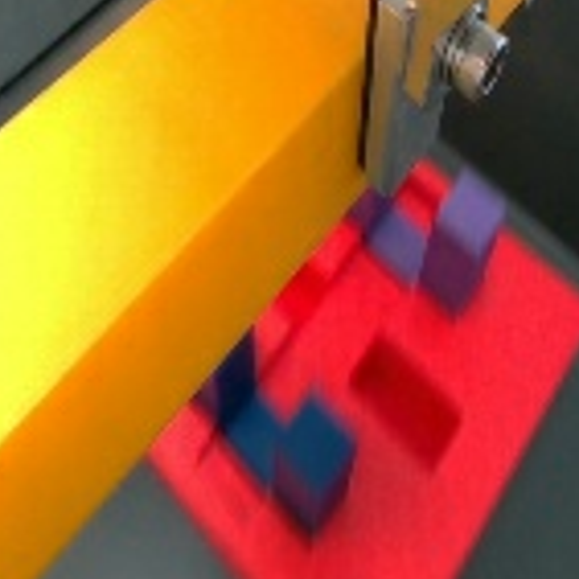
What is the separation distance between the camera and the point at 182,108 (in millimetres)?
123

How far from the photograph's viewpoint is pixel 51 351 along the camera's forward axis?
10.2 centimetres

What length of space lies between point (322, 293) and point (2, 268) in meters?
0.33

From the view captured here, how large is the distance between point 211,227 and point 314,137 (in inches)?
1.09

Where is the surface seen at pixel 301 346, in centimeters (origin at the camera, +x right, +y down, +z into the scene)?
(0.8, 2.6, 40.2)

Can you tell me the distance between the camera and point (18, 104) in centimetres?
53.1

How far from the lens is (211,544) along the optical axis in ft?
1.32

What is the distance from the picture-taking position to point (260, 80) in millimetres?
126

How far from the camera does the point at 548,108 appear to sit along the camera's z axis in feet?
1.42

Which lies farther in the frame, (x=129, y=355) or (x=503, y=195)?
(x=503, y=195)

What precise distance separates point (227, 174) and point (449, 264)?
277 mm

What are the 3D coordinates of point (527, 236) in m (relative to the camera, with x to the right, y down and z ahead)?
(0.180, -0.031, 0.484)

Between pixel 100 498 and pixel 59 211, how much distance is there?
45 millimetres

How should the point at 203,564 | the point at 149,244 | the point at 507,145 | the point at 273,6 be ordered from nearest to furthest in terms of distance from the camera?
the point at 149,244
the point at 273,6
the point at 203,564
the point at 507,145

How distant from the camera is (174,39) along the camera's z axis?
131 millimetres

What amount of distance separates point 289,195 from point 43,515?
64 mm

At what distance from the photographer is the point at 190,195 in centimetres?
11.4

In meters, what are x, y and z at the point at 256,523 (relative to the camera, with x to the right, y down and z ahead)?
(-0.018, 0.094, 0.353)

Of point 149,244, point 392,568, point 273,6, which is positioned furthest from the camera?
point 392,568

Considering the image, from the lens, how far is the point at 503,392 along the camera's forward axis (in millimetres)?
380

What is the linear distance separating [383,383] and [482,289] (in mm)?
77

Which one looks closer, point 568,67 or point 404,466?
point 404,466

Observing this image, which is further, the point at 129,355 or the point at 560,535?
the point at 560,535
